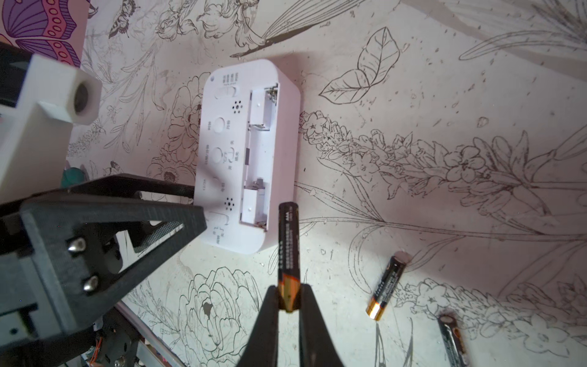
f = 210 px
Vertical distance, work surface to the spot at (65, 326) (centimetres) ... 12.4
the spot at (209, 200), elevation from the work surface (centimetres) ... 4.7
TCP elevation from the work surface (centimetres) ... 8.2
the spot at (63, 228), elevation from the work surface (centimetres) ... 12.8
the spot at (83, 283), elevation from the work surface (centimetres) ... 11.9
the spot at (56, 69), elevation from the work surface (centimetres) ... 12.5
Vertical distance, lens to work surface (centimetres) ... 17.0
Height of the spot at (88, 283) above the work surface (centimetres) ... 11.7
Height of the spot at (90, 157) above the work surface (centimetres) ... 0.0
